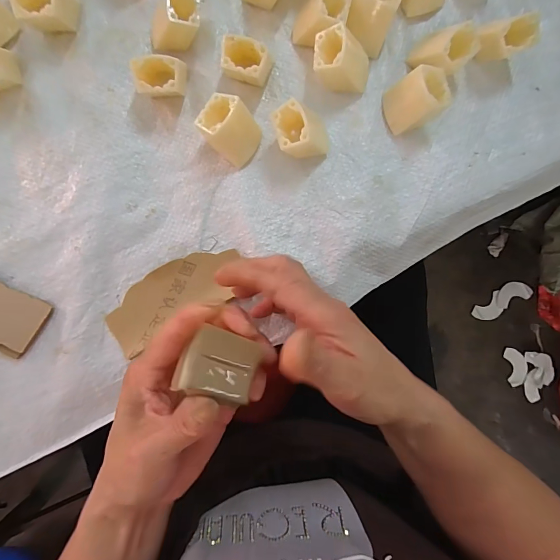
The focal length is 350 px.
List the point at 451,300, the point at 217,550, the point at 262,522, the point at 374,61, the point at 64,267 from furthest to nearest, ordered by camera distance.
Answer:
1. the point at 451,300
2. the point at 374,61
3. the point at 64,267
4. the point at 262,522
5. the point at 217,550

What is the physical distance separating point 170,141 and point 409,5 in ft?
0.772

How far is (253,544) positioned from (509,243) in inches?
42.40

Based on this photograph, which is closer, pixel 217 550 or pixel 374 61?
pixel 217 550

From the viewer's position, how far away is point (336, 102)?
29.9 centimetres

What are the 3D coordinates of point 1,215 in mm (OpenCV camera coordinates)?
(-221, -51, 279)

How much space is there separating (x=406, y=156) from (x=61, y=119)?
11.20 inches

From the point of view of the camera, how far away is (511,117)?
0.996 ft

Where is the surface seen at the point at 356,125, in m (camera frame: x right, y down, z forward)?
(0.064, -0.130, 0.296)

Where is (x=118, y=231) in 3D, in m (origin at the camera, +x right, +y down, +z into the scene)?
(-0.128, -0.038, 0.278)

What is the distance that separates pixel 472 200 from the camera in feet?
0.976

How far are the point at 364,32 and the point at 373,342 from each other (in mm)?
258

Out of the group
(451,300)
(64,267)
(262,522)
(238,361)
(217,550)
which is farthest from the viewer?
(451,300)

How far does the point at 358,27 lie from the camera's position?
289mm

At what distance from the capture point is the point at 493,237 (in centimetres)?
103.0

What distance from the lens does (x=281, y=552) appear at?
0.707 ft

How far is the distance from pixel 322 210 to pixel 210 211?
92 mm

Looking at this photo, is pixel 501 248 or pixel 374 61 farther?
pixel 501 248

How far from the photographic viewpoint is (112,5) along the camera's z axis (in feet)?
0.980

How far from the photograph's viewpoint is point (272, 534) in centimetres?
23.2

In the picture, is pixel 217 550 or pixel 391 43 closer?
pixel 217 550

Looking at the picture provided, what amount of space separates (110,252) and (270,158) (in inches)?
5.92

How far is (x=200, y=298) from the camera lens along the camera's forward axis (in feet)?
0.910
